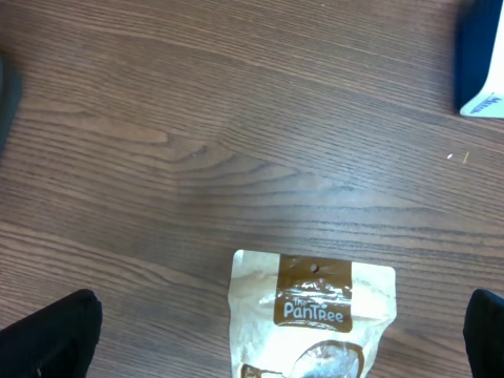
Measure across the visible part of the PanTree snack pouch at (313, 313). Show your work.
True span: about 15.6 cm
Edge pixels: (231, 313), (396, 313)
Apparent span = 396 - 231 = 165 px
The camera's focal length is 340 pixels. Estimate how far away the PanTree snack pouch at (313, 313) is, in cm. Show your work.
Distance from the camera = focal length * true span / apparent span = 340 * 15.6 / 165 = 32.1 cm
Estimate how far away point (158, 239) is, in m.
0.326
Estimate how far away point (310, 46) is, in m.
0.341
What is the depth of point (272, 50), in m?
0.340
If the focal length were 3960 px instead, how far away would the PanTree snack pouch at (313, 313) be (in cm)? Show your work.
Distance from the camera = focal length * true span / apparent span = 3960 * 15.6 / 165 = 374.4 cm
